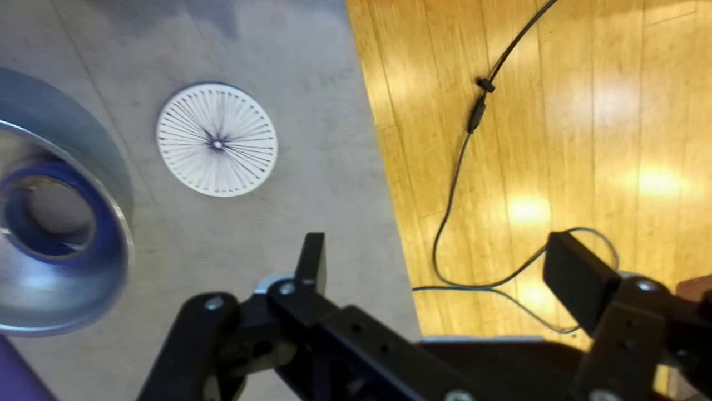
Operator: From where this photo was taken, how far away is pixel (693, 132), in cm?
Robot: 131.4
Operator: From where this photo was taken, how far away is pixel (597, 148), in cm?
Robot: 132.4
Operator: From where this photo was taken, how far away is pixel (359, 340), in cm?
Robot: 8.7
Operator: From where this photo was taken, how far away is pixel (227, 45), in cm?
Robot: 33.9
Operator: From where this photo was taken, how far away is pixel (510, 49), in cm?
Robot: 118.5
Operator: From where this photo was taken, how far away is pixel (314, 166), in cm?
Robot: 38.8
